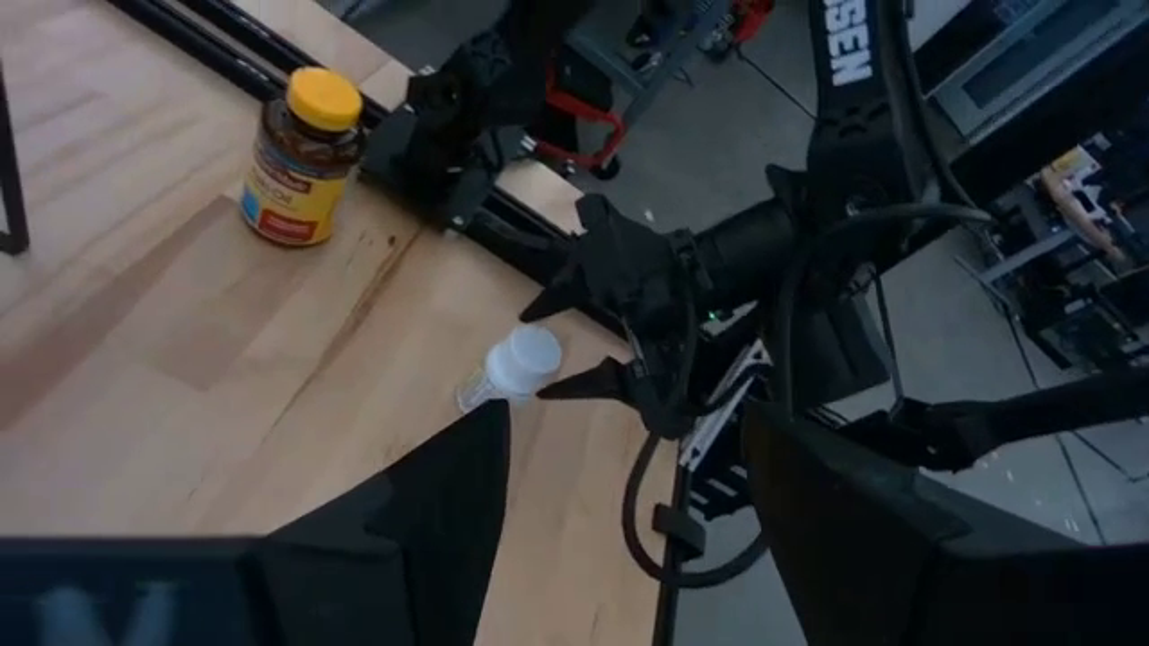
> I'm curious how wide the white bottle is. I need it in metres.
approximately 0.047m
